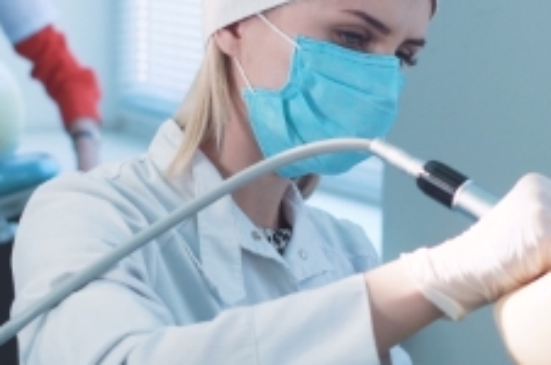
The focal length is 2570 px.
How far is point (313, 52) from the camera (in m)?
2.534
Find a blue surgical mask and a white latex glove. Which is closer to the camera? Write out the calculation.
Blue surgical mask: at (325, 103), depth: about 253.9 cm
White latex glove: at (503, 246), depth: about 213.8 cm
Comparison: 213.8 < 253.9
Answer: white latex glove
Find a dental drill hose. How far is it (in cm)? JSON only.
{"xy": [415, 169], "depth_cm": 227.0}
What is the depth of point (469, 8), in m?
3.086
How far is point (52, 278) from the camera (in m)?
2.394
